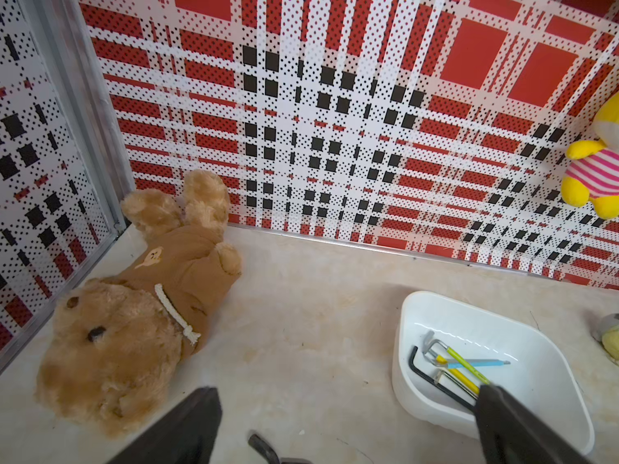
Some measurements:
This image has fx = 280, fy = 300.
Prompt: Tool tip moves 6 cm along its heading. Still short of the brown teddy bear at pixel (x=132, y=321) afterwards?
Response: Yes

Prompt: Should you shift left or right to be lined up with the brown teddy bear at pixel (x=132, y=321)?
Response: left

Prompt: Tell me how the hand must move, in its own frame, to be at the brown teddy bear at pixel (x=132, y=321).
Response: 20.7 cm left; 9.7 cm down; 14.6 cm forward

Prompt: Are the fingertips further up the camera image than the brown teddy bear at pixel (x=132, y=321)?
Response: No

